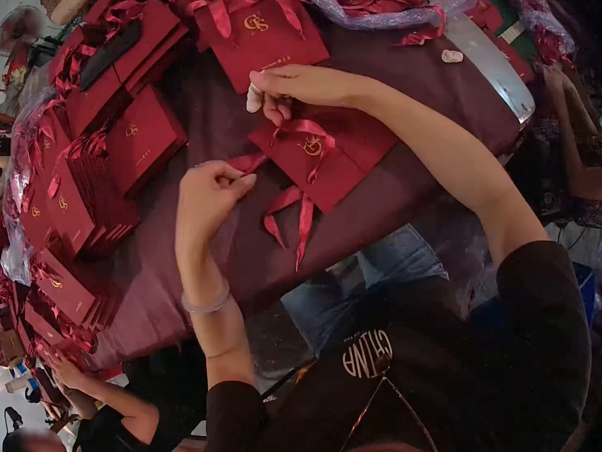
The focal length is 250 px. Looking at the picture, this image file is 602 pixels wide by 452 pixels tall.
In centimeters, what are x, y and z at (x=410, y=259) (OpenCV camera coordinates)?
(23.8, 6.8, 50.0)

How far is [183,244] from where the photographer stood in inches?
9.74

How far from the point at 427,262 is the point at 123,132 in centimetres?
63.7

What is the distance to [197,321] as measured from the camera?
28.2cm

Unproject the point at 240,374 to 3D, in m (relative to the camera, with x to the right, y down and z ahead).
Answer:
(-0.075, 0.200, 0.285)

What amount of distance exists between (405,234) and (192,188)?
0.453 meters

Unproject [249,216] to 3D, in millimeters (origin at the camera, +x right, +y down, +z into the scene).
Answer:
(-68, -12, 323)

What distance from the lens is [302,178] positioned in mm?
293

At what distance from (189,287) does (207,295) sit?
2.4 centimetres

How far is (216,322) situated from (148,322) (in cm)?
19.6

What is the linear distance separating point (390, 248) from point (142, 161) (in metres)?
0.502

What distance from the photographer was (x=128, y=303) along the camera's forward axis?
0.378 m

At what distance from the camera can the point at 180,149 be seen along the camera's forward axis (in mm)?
328

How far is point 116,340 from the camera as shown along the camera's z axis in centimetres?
40.2

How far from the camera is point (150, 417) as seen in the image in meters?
0.441

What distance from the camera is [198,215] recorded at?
0.249 metres

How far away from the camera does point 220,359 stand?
0.299 meters
